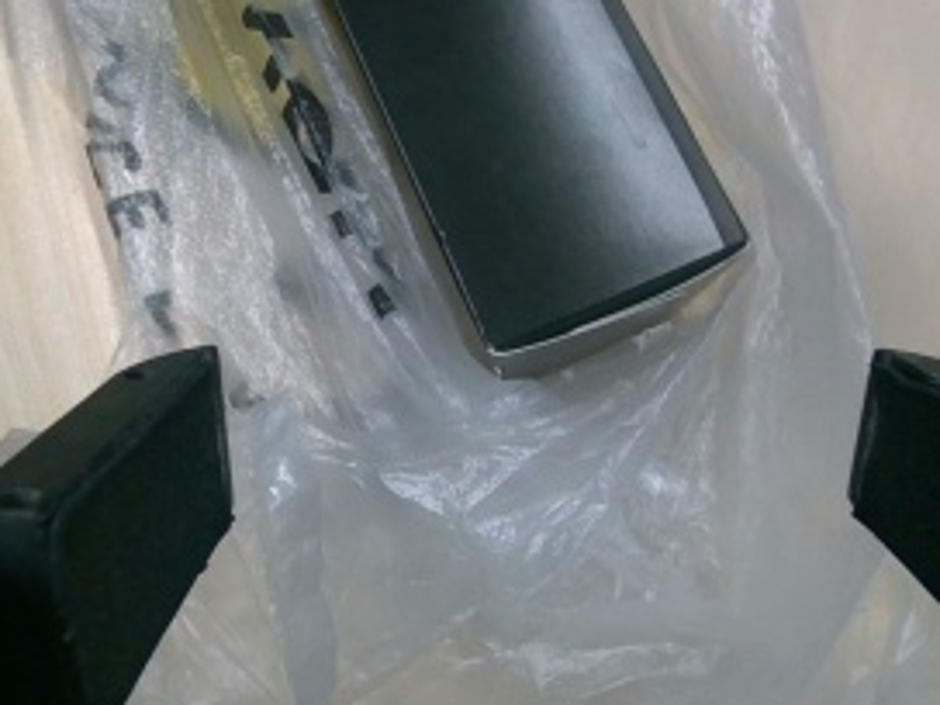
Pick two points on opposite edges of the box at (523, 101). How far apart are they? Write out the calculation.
Real span ≈ 4.8 cm
Endpoints: (402, 157), (644, 46)
Apparent span = √((644 − 402)² + (157 − 46)²) = 266 px
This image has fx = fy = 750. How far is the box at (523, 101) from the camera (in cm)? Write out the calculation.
Depth = focal length × real span ÷ apparent span = 750 × 4.8 ÷ 266 = 13.5 cm
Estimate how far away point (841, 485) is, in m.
0.169
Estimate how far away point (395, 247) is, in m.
0.146
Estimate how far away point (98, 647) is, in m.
0.063
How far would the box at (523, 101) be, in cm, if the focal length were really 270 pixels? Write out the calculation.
Depth = focal length × real span ÷ apparent span = 270 × 4.8 ÷ 266 = 4.9 cm
